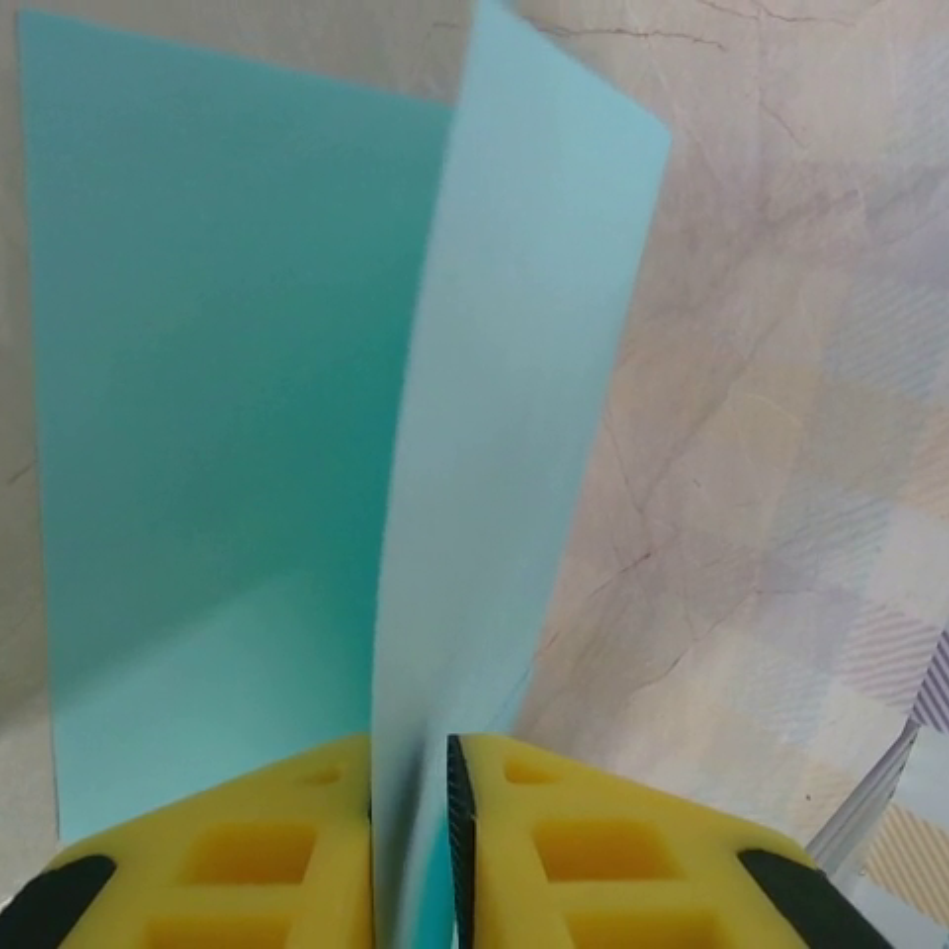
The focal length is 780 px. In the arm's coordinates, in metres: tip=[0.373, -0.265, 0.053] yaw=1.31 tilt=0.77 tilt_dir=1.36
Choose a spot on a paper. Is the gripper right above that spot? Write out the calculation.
Paper: at (556, 159)
Going straight down, the gripper lands at: (267, 652)
Gap right in the picture ≈ 0.058 m
Gap up in the picture ≈ 0.065 m
Picture right, in the arm's axes = (cos(yaw), sin(yaw)) = (cos(1.31), sin(1.31)) = (0.258, 0.966)
Picture up, in the arm's axes = (-sin(yaw), cos(yaw)) = (-0.966, 0.258)
Move = gap right × picture right + gap up × picture up = 0.058 × (0.258, 0.966) + 0.065 × (-0.966, 0.258) = (-0.048, 0.073) m
Target = tip + move = (0.373, -0.265) + (-0.048, 0.073) = (0.325, -0.192) m
Length of the move = √((-0.048)² + 0.073²) = 0.087 m
Lined up (within 0.02 m)? 0.087 ≥ 0.02, so no
